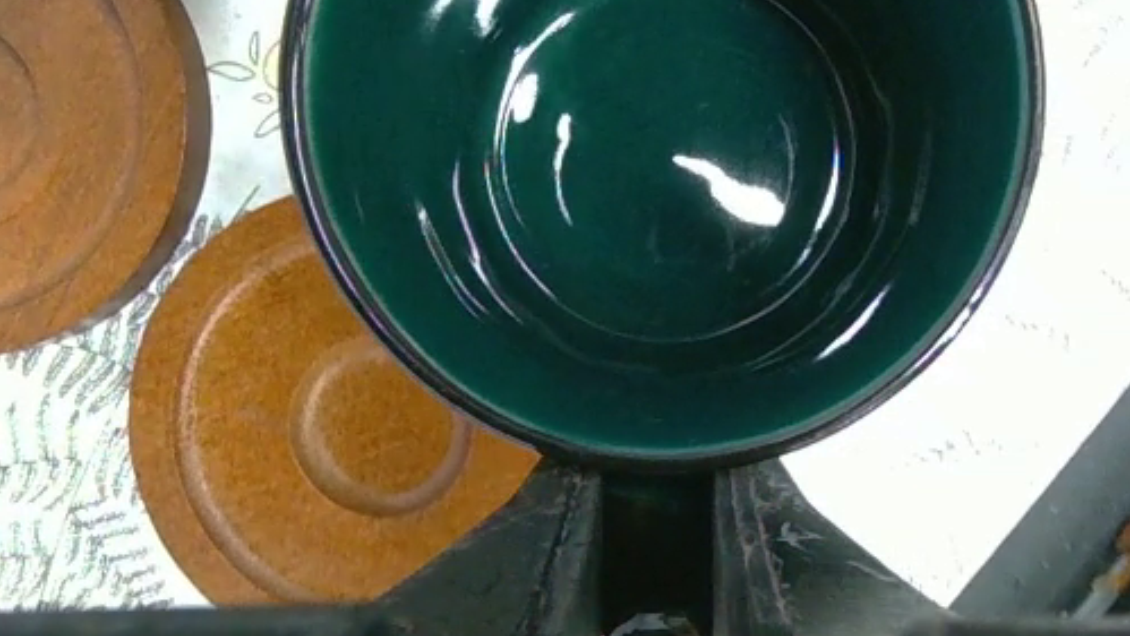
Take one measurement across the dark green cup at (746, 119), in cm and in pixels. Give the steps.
Real size ≈ 8.6 cm
Edges: (284, 119), (1040, 119)
Apparent size = 1040 - 284 = 756 px
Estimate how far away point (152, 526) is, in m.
0.214
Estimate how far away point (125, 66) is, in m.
0.210
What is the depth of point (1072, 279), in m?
0.222
